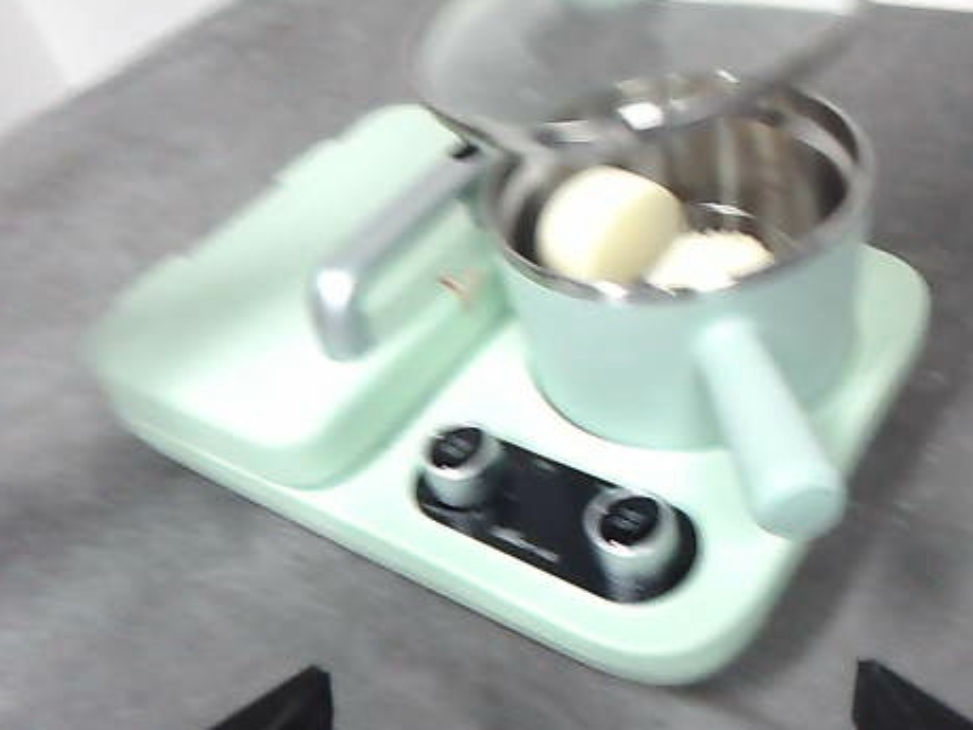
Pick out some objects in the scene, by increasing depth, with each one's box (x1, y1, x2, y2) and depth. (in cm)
1. mint green pot: [482, 91, 874, 537], 34.0 cm
2. mint green toy stove: [91, 108, 929, 683], 40.0 cm
3. white round food: [535, 165, 685, 286], 40.4 cm

